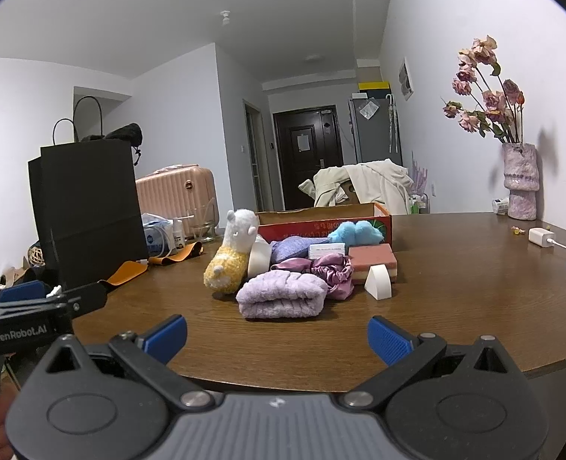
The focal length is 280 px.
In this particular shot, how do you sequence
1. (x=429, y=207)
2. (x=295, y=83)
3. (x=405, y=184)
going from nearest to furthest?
1. (x=405, y=184)
2. (x=429, y=207)
3. (x=295, y=83)

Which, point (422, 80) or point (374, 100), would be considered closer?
point (422, 80)

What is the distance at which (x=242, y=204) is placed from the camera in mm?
3490

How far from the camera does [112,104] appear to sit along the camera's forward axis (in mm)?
3195

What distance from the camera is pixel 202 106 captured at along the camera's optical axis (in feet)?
9.805

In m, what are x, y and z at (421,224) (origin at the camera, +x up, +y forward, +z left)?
(0.020, 0.704, -0.382)

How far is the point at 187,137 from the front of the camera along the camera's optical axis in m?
3.098

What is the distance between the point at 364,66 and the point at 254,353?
4237 millimetres

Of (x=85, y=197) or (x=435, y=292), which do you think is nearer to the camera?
(x=435, y=292)

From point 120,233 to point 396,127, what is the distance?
322.4 cm

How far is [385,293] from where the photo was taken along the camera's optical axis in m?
0.328

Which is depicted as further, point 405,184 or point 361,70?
point 361,70

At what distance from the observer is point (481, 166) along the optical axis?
105.6 cm

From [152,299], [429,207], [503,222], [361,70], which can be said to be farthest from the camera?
[361,70]

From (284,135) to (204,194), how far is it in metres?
4.487

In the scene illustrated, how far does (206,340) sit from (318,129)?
506.7cm

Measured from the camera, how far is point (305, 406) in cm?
5.1

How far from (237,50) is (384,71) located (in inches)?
77.16

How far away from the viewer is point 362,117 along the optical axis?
306.9 centimetres

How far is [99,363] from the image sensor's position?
0.068 metres

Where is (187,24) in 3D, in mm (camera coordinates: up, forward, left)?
(2219, 2220, 992)

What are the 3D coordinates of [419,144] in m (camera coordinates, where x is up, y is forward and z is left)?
(0.779, 2.190, -1.213)

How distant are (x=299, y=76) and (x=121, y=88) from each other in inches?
117.17
